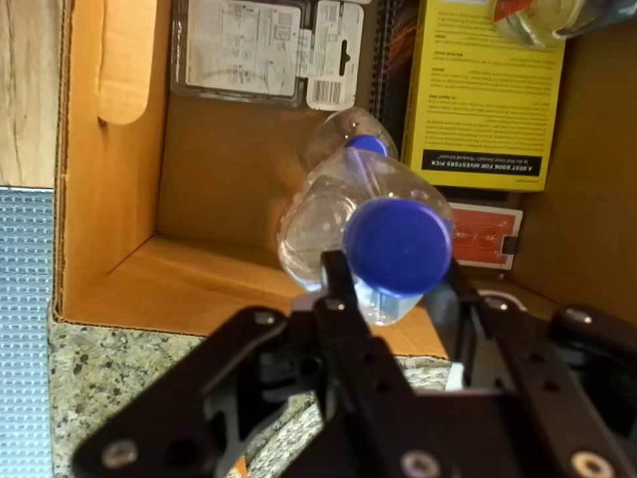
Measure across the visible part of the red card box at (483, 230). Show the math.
Real size ≈ 6.7 cm
Edges: (479, 267), (487, 206)
Size in pixels = √((487 − 479)² + (267 − 206)²) = 62 px
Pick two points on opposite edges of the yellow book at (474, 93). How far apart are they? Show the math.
Real size ≈ 14.4 cm
Edges: (411, 86), (556, 104)
Size in pixels = √((556 − 411)² + (104 − 86)²) = 146 px
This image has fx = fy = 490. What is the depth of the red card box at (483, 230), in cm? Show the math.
Depth = focal length × real size ÷ size in pixels = 490 × 6.7 ÷ 62 = 53.0 cm
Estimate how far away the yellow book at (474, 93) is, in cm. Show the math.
Depth = focal length × real size ÷ size in pixels = 490 × 14.4 ÷ 146 = 48.3 cm
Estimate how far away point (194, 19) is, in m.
0.45
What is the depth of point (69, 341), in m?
0.41
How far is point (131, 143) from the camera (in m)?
0.36
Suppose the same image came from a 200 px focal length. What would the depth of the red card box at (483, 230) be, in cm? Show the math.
Depth = focal length × real size ÷ size in pixels = 200 × 6.7 ÷ 62 = 21.6 cm
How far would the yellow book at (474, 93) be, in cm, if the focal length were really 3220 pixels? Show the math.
Depth = focal length × real size ÷ size in pixels = 3220 × 14.4 ÷ 146 = 317.6 cm
